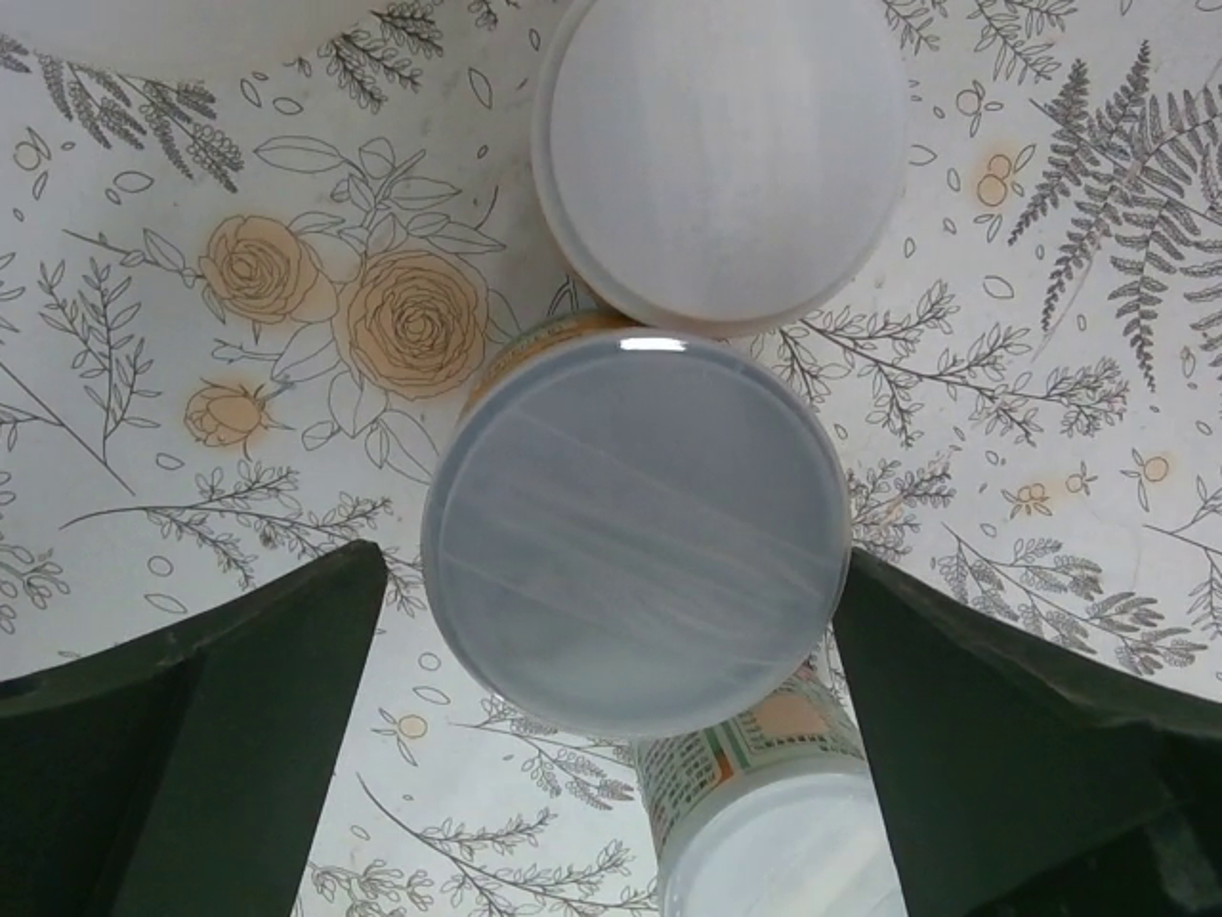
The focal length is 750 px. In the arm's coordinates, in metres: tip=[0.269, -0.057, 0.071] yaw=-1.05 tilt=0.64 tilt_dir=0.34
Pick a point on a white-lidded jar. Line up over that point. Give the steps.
White-lidded jar: at (718, 148)
Where the gripper would land: (596, 561)
Offset right in the image ≈ 0.019 m
Offset up in the image ≈ 0.076 m
Image right, in the arm's axes = (cos(yaw), sin(yaw)) = (cos(-1.05), sin(-1.05)) = (0.498, -0.867)
Image up, in the arm's axes = (-sin(yaw), cos(yaw)) = (0.867, 0.498)
Move = offset right * image right + offset up * image up = 0.019 * (0.498, -0.867) + 0.076 * (0.867, 0.498) = (0.075, 0.021) m
Target = tip + move = (0.269, -0.057) + (0.075, 0.021) = (0.344, -0.036) m
Length of the move = sqrt(0.075^2 + 0.021^2) = 0.078 m
Lined up to begin with (within 0.02 m)? 0.078 >= 0.02, so no
